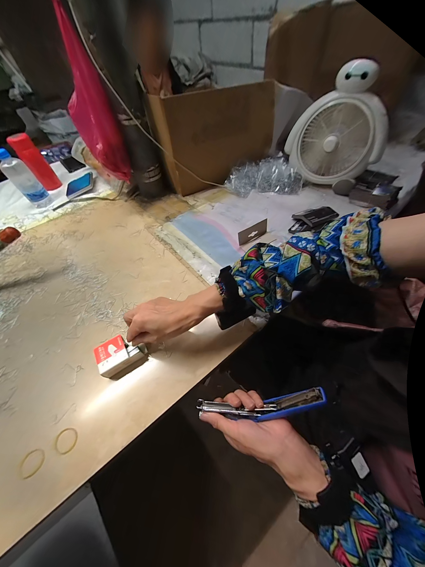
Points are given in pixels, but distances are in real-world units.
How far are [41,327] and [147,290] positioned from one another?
0.231 m

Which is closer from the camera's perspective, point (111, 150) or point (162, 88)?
point (111, 150)

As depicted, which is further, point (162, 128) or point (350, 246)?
point (162, 128)

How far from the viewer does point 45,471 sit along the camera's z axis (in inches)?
11.44

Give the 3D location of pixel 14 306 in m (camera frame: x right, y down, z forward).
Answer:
(-0.464, 0.054, 0.466)

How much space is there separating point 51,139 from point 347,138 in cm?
248.4

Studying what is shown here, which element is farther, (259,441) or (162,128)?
(162,128)

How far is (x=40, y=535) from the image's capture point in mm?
268

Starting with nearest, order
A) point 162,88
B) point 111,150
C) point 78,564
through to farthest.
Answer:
point 78,564 < point 111,150 < point 162,88

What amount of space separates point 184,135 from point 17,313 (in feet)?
2.081

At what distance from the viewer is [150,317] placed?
30.8 centimetres

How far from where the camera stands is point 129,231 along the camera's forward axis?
0.602 m

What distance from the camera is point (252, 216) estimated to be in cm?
60.9

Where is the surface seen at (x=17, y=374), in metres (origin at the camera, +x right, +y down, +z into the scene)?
(-0.365, 0.169, 0.373)

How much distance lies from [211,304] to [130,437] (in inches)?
9.36

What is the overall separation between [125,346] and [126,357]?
20 millimetres

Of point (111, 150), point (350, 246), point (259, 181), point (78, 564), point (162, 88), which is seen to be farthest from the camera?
point (162, 88)

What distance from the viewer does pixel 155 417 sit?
1.047 feet

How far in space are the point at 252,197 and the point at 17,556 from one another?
85.4cm

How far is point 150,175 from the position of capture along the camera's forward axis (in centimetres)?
63.0

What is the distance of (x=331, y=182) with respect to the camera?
63.4 centimetres

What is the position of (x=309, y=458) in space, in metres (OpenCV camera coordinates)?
(0.123, 0.223, 0.255)

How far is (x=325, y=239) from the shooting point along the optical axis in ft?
0.875
